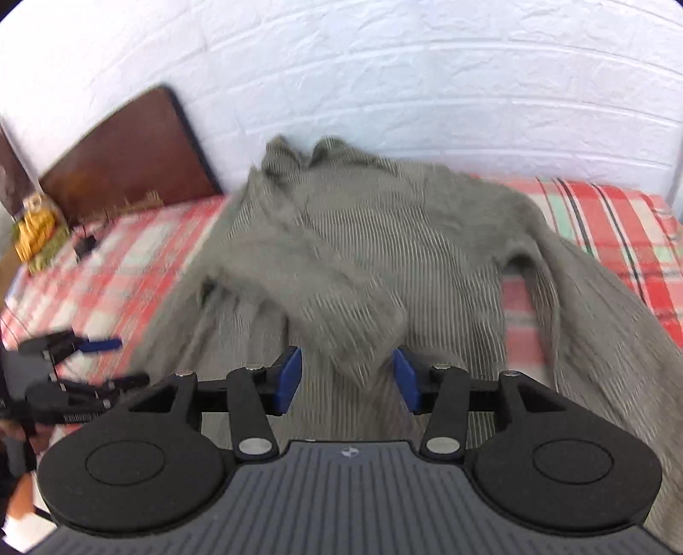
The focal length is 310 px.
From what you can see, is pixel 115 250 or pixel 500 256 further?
pixel 115 250

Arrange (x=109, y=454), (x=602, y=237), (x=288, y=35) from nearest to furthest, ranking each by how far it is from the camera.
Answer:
(x=109, y=454) → (x=602, y=237) → (x=288, y=35)

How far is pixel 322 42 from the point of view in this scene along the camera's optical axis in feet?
1.009

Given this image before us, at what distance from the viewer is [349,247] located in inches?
12.47

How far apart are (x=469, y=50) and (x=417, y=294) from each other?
0.290m

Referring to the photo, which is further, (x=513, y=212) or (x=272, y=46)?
(x=272, y=46)

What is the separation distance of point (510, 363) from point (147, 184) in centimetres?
67.6

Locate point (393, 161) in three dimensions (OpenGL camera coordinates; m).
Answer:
(0.062, 0.144, -0.369)

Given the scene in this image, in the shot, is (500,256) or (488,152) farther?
(488,152)

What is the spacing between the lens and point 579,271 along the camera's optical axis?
22.8 cm

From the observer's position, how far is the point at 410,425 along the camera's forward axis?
198 mm

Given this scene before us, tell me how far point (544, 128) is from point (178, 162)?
1.899 feet

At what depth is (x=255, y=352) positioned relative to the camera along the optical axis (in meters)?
0.267

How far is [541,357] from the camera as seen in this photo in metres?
0.201

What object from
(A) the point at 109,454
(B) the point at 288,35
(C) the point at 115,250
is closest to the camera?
(A) the point at 109,454

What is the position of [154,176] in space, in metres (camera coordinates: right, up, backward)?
(-0.374, 0.200, -0.518)

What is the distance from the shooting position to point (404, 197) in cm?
33.6

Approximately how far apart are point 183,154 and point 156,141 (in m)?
0.068

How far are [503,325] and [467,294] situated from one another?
41 mm

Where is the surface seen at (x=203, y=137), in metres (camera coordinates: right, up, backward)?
(-0.234, 0.234, -0.450)

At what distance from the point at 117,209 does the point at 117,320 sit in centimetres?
41.5

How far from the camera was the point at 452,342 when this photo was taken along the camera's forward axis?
224mm

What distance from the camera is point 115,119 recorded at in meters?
0.435
